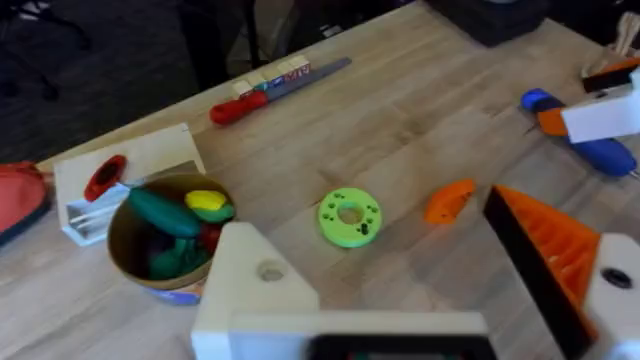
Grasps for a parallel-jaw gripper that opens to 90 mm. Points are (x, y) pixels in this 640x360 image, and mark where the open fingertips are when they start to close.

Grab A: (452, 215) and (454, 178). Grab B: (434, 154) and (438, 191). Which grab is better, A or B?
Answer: A

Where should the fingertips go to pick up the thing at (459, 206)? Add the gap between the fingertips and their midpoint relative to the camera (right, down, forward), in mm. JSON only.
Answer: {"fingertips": [[431, 183], [477, 211]], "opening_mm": 68, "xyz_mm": [180, 18, 482]}

